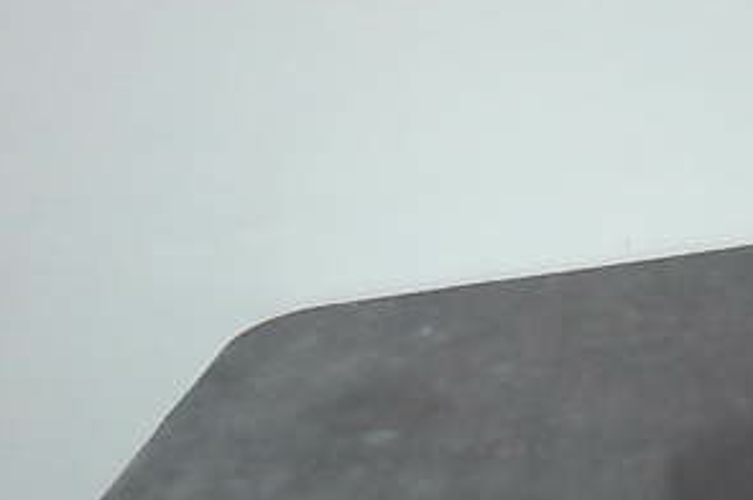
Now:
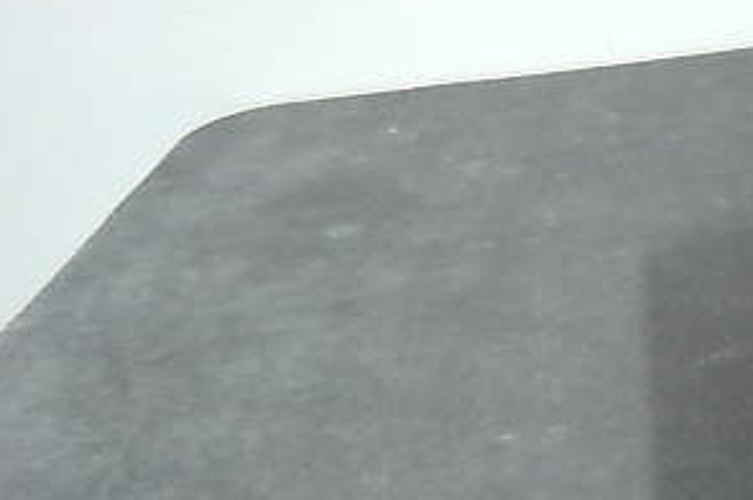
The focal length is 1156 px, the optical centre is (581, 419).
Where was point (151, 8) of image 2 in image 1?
[202, 225]
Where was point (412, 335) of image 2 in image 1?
out of view
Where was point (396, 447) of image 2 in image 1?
out of view
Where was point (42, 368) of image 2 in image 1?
out of view
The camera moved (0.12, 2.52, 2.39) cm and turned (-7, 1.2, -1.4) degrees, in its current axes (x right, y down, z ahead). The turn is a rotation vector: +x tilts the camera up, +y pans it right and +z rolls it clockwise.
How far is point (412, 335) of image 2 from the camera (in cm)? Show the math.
Same point in image 1: out of view, so can't triangulate
Depth by eye ≈ 44.5 cm
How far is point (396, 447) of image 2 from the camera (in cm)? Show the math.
Same point in image 1: out of view, so can't triangulate
Depth by eye ≈ 38.0 cm
